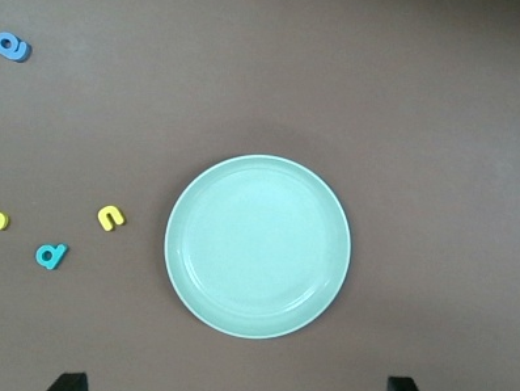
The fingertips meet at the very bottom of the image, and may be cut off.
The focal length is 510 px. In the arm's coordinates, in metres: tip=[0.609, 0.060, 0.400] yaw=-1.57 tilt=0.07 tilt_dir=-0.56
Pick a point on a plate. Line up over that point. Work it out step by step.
Plate: pixel (256, 236)
Spot straight below the gripper: (249, 235)
Offset right in the image: about 0.006 m
Offset up in the image: about -0.002 m
Image right, in the arm's axes = (cos(yaw), sin(yaw)) = (cos(-1.57), sin(-1.57)) = (0.001, -1.000)
Image up, in the arm's axes = (-sin(yaw), cos(yaw)) = (1.000, 0.001)
Move = offset right * image right + offset up * image up = 0.006 * (0.001, -1.000) + (-0.002) * (1.000, 0.001) = (-0.002, -0.006) m
New position = tip + move = (0.609, 0.060) + (-0.002, -0.006) = (0.607, 0.054) m
Distance to move = sqrt((-0.002)^2 + (-0.006)^2) = 0.006 m
Lined up before moving (within 0.02 m)? 0.006 < 0.02, so yes
